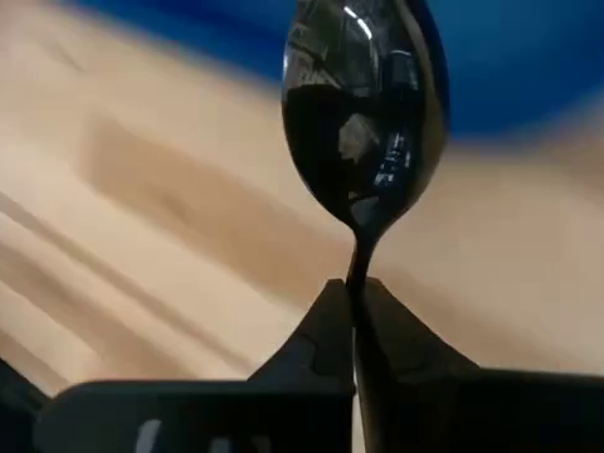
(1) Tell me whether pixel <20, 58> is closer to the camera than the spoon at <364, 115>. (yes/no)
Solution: No.
